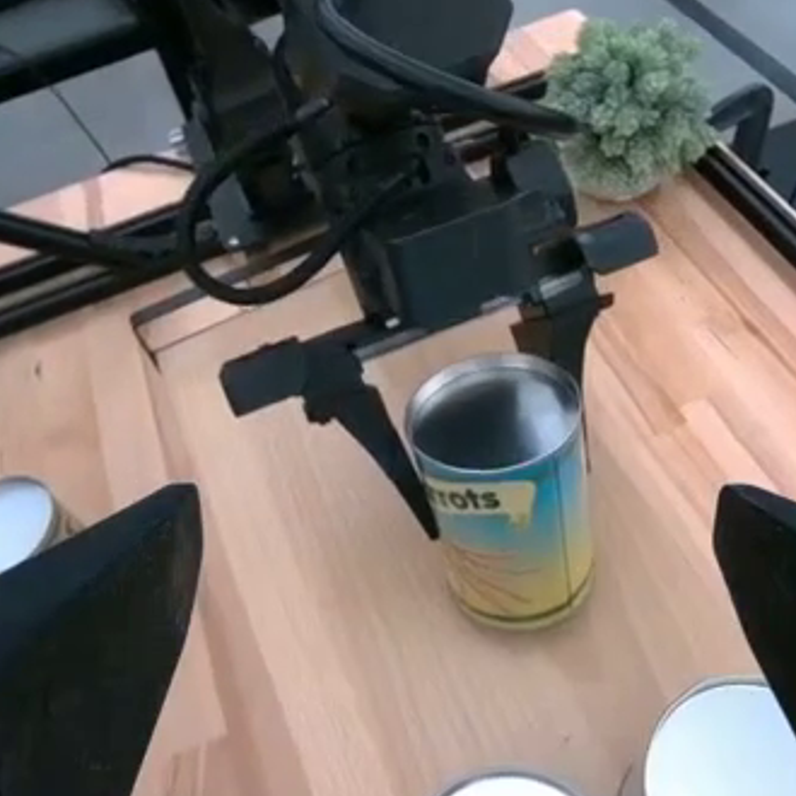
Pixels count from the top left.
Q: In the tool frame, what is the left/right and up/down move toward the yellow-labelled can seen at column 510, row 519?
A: Move 35 mm to the right and 107 mm down.
